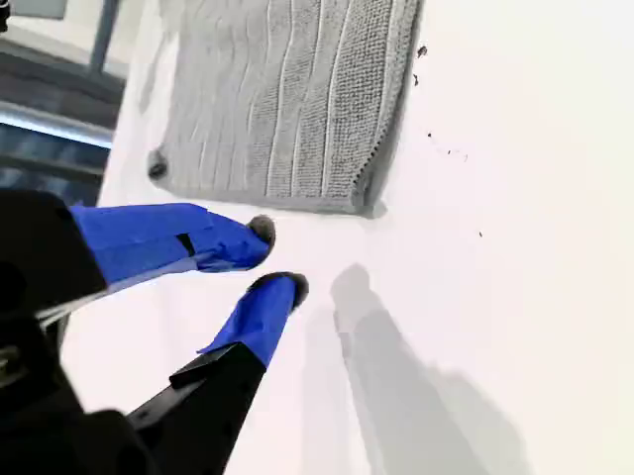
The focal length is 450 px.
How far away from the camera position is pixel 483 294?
11.2 centimetres

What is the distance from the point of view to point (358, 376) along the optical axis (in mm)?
143

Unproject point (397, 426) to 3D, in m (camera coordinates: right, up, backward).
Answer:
(0.022, -0.054, -0.128)

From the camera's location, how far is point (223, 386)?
0.09 metres

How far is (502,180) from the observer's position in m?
0.11

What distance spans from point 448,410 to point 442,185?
0.06 m

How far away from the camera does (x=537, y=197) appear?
0.10 meters

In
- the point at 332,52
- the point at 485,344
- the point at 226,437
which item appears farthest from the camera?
the point at 332,52

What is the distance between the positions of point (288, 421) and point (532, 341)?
0.334 ft

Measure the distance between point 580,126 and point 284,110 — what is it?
12.6 cm

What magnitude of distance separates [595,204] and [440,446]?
70 millimetres

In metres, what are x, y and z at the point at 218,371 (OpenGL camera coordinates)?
(-0.021, -0.028, -0.093)

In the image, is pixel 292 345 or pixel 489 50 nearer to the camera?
pixel 489 50

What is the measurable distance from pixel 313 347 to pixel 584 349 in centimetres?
9.3

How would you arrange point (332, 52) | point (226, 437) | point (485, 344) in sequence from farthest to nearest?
1. point (332, 52)
2. point (485, 344)
3. point (226, 437)

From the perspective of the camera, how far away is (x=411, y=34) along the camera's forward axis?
0.467 ft

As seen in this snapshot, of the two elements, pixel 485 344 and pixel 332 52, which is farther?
pixel 332 52

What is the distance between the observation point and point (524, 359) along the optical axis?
10.2cm

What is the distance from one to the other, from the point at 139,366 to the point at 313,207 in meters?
0.23

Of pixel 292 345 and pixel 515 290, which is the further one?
pixel 292 345

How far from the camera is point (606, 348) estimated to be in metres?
0.09

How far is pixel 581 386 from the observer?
9.1cm

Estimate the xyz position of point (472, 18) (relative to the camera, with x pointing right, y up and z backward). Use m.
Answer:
(0.042, 0.061, -0.125)
